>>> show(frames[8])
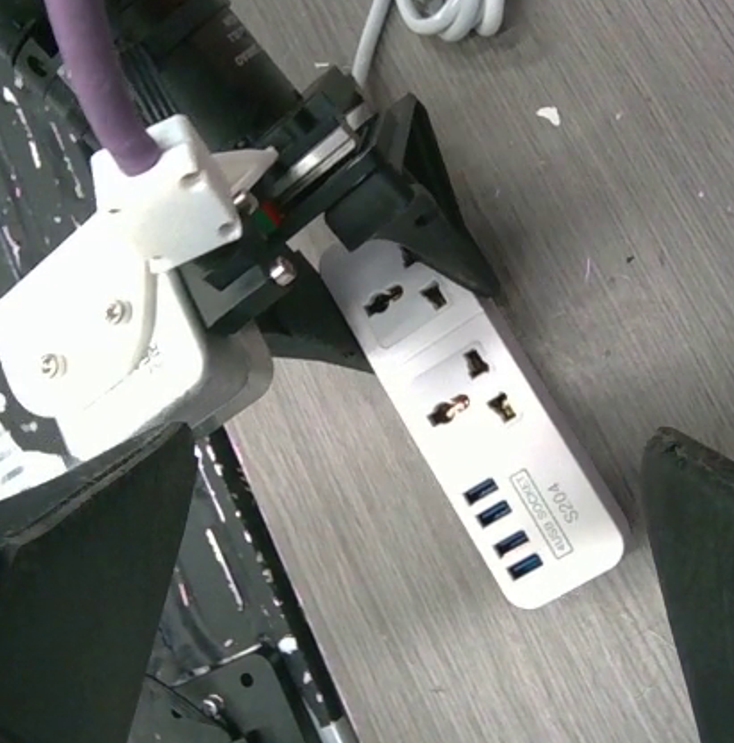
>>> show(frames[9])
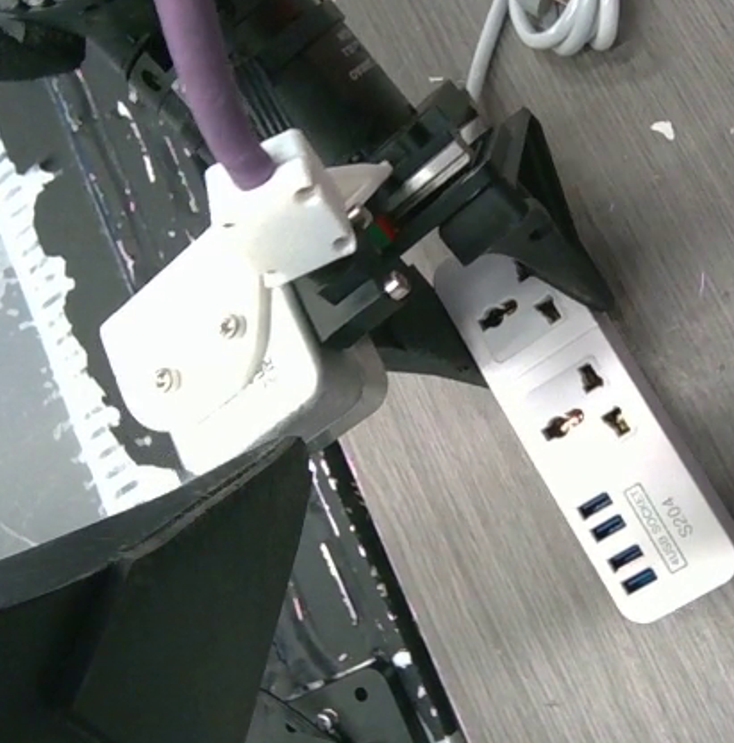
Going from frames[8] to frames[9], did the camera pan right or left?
left
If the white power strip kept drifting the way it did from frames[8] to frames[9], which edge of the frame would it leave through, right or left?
right
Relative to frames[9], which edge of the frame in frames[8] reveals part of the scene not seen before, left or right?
right
